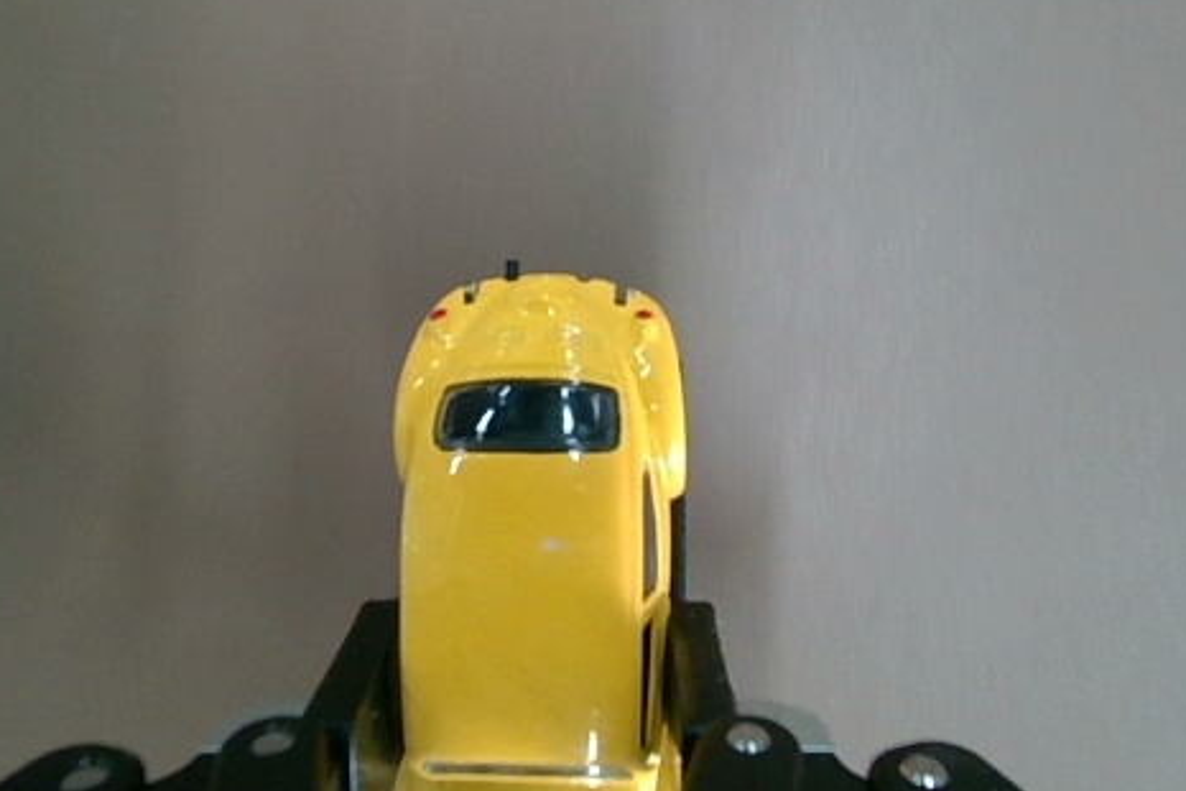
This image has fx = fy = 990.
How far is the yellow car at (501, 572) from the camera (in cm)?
14.0
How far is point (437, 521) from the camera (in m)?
0.132
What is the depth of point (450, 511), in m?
0.132
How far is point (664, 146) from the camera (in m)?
0.197
